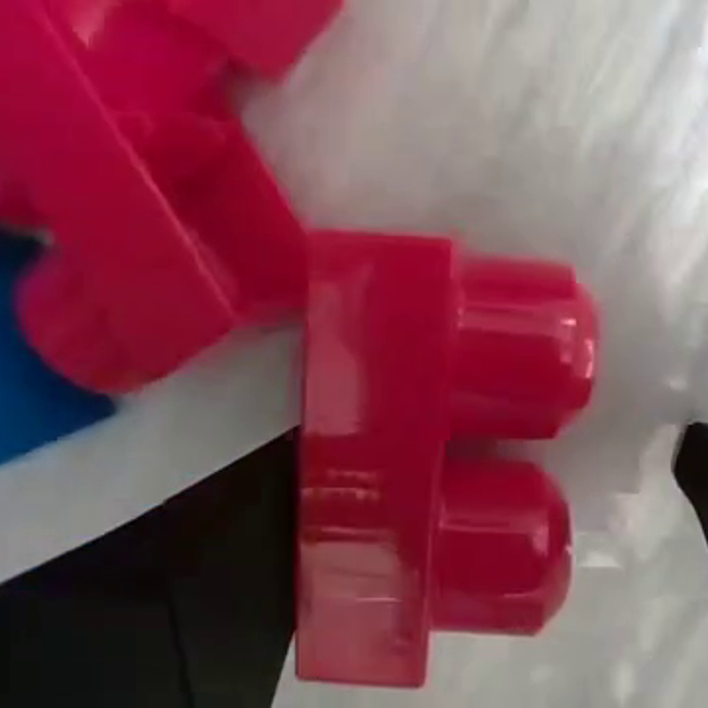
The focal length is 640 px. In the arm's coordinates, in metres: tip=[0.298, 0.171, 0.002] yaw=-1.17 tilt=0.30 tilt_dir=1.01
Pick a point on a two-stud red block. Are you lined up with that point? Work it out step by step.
Two-stud red block: pixel (441, 472)
Spot straight below the gripper: (512, 463)
Gap right in the image ≈ -0.007 m
Gap up in the image ≈ 0.006 m
Image right, in the arm's axes = (cos(yaw), sin(yaw)) = (cos(-1.17), sin(-1.17)) = (0.390, -0.921)
Image up, in the arm's axes = (-sin(yaw), cos(yaw)) = (0.921, 0.390)
Move = gap right × image right + gap up × image up = -0.007 × (0.390, -0.921) + 0.006 × (0.921, 0.390) = (0.003, 0.009) m
New position = tip + move = (0.298, 0.171) + (0.003, 0.009) = (0.301, 0.180) m
Distance to move = √(0.003² + 0.009²) = 0.009 m
Lined up (within 0.02 m)? 0.009 < 0.02, so yes
